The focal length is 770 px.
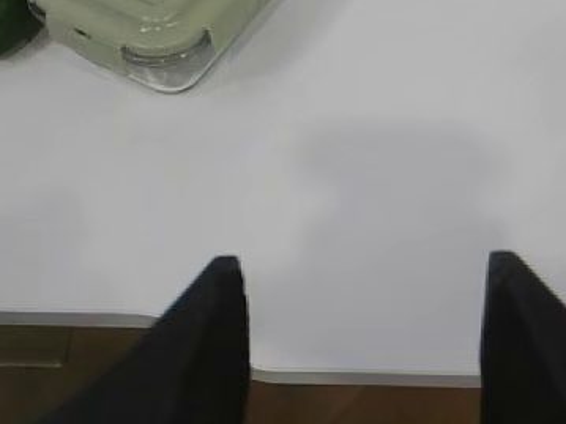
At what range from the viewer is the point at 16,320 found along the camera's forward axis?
37.4 centimetres

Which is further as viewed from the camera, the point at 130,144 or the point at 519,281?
the point at 130,144

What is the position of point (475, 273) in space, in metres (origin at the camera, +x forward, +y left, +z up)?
(0.359, -0.090, -0.029)

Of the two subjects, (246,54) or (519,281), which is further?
(246,54)

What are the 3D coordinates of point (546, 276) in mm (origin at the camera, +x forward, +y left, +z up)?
(355, -123, -31)

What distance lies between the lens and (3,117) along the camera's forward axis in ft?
1.399

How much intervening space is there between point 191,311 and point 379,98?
0.327 m

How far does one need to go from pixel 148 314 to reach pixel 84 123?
0.118 metres

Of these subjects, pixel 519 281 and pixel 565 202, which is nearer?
pixel 519 281

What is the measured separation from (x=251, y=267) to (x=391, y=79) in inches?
5.26

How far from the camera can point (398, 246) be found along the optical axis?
14.53 inches

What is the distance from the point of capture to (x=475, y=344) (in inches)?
13.47

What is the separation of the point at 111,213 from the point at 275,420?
891mm

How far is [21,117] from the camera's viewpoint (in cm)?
42.5

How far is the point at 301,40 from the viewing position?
1.445ft

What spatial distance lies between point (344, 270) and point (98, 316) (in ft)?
0.369

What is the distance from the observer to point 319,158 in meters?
0.398

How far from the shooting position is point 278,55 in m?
0.435

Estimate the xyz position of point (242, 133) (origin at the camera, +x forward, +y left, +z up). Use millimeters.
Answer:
(410, 22, 42)

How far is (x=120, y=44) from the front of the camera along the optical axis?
0.375 meters
